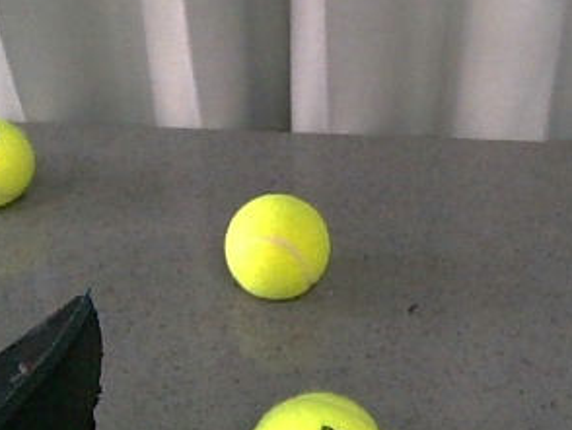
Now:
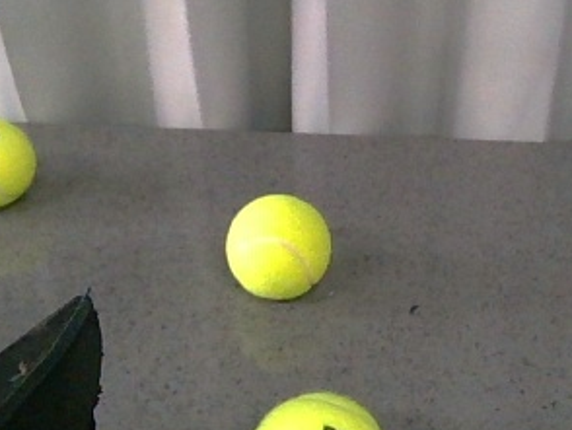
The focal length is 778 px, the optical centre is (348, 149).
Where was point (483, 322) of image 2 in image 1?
[482, 321]
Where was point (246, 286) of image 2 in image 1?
[244, 286]
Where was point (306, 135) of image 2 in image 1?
[305, 134]
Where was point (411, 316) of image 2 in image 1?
[410, 315]
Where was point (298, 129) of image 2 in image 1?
[297, 128]
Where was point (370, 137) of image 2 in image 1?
[369, 136]
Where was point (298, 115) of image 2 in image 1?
[297, 115]
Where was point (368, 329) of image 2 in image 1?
[367, 329]
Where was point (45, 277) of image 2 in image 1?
[44, 276]
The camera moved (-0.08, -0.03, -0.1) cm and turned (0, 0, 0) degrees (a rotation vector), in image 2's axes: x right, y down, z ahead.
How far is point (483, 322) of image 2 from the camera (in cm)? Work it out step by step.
Match in image 1: (482, 321)
Lens distortion: small
Corrected for the turn = (482, 321) rotated by (0, 0, 0) degrees = (482, 321)
Parallax in x = 482 − 483 = -1 px, too small to triangulate
Estimated depth ≈ 49.3 cm
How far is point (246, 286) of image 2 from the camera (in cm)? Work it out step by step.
Match in image 1: (244, 286)
Lens distortion: small
Corrected for the turn = (244, 286) rotated by (0, 0, 0) degrees = (244, 286)
Parallax in x = 244 − 246 = -2 px, too small to triangulate
Estimated depth ≈ 49.6 cm
